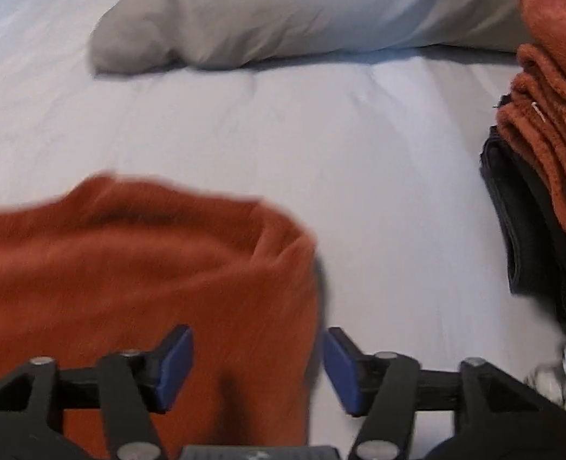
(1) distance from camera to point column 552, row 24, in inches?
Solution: approx. 6.8 inches
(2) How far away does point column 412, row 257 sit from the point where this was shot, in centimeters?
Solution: approx. 26.6 centimeters
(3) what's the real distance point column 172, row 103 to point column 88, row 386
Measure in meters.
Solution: approx. 0.345 meters
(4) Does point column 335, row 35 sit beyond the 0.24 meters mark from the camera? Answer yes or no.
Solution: yes
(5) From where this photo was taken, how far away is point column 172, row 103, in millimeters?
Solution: approx. 379 millimeters
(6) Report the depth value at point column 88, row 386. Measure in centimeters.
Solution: approx. 8.1 centimeters
